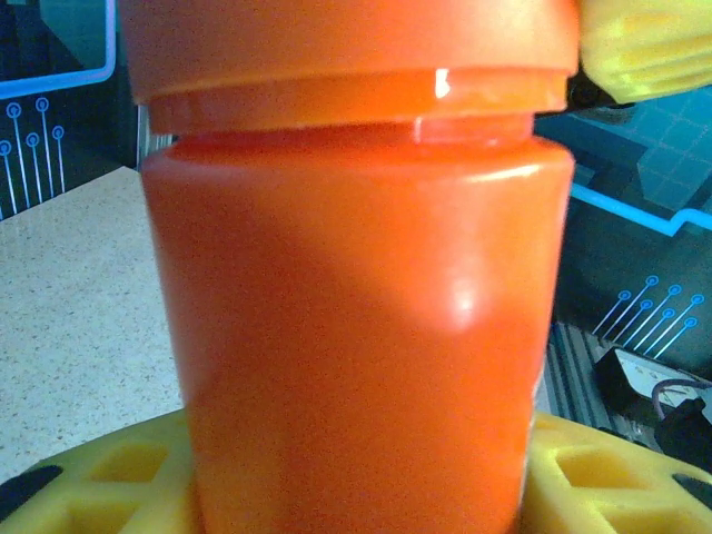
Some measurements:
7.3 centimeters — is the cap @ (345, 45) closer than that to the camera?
yes

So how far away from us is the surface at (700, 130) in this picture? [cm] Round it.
54 centimeters

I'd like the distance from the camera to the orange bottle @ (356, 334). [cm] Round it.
5 centimeters

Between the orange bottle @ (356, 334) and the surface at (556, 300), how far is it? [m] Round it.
0.73 meters

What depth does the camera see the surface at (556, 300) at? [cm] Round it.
70 centimeters

